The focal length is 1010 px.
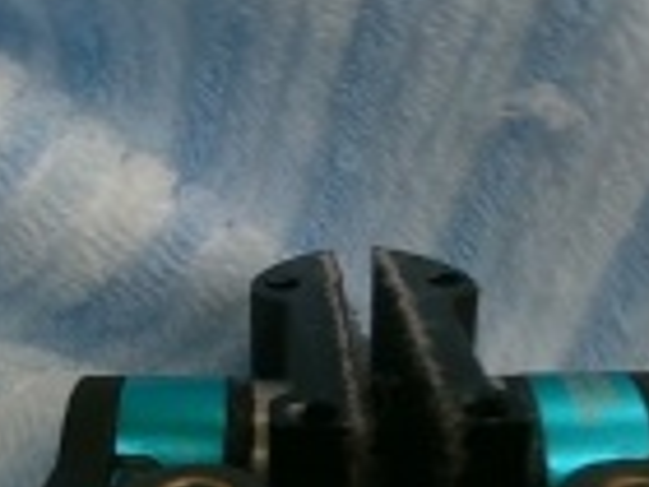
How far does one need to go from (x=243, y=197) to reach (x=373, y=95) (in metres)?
0.02

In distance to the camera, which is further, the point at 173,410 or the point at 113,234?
the point at 113,234

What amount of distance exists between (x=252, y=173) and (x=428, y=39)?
0.081 ft

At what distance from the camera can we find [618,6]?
102 millimetres

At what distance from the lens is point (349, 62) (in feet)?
0.37

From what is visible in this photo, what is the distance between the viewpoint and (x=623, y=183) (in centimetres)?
10.4

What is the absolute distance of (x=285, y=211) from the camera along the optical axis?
4.55 inches

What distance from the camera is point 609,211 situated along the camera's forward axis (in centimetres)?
10.5

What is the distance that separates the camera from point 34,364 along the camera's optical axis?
0.10 meters

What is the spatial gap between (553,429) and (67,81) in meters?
0.09

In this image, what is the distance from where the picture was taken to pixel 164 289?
0.10 meters

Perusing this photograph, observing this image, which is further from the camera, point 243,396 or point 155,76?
point 155,76

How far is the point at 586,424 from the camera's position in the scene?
8.1 cm

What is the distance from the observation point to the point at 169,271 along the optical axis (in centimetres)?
10.4

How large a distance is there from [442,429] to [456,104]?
1.72 inches

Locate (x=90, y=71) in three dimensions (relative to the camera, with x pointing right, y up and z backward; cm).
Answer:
(-3.1, 2.3, -13.4)

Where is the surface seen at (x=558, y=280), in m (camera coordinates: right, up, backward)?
(0.025, -0.004, -0.109)

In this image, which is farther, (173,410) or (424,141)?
(424,141)

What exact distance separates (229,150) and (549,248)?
0.04 metres

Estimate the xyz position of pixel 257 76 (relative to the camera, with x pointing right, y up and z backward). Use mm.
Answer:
(-8, 19, -114)
